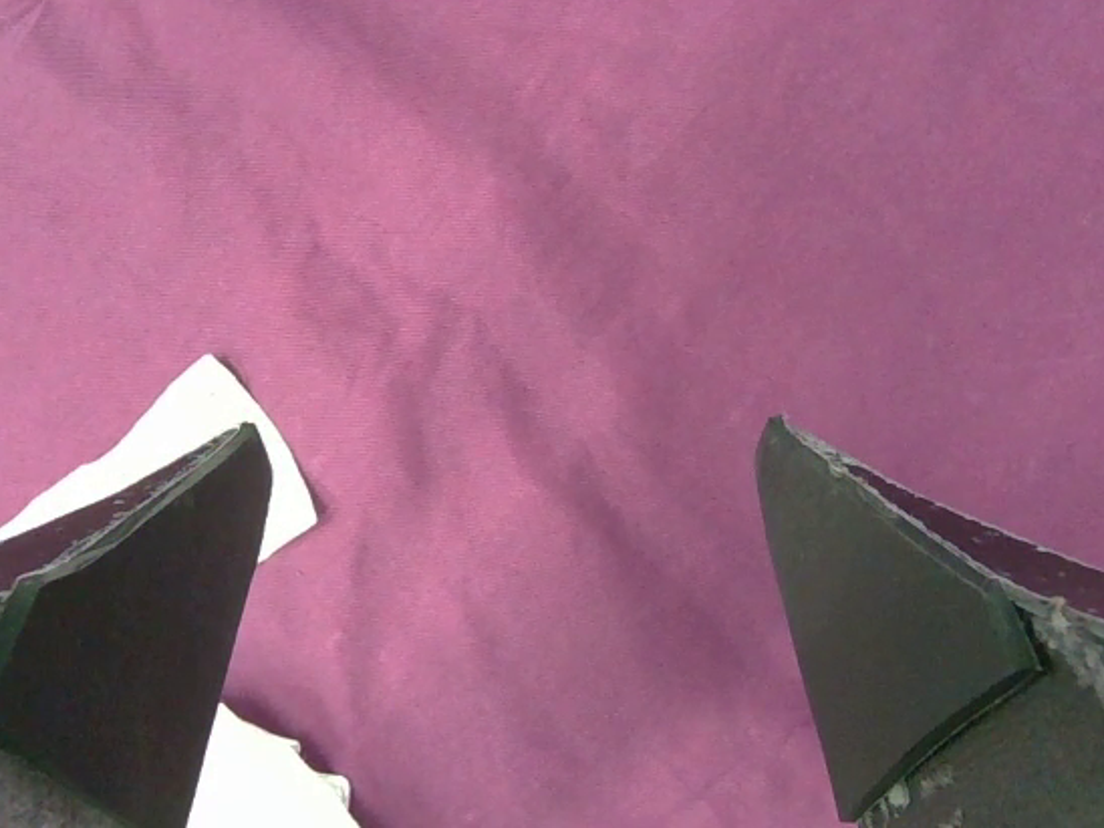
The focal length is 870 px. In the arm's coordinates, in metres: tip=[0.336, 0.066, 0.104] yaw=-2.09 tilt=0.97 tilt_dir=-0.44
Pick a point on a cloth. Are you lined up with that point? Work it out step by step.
Cloth: pixel (615, 158)
Spot straight below the gripper: (553, 432)
Offset right in the picture ≈ 0.019 m
Offset up in the picture ≈ 0.076 m
Picture right, in the arm's axes = (cos(yaw), sin(yaw)) = (cos(-2.09), sin(-2.09)) = (-0.496, -0.868)
Picture up, in the arm's axes = (-sin(yaw), cos(yaw)) = (0.868, -0.496)
Move = offset right × picture right + offset up × picture up = 0.019 × (-0.496, -0.868) + 0.076 × (0.868, -0.496) = (0.057, -0.054) m
Goal = tip + move = (0.336, 0.066) + (0.057, -0.054) = (0.393, 0.012) m
Length of the move = √(0.057² + (-0.054)²) = 0.079 m
Lined up (within 0.02 m)? 0.079 ≥ 0.02, so no
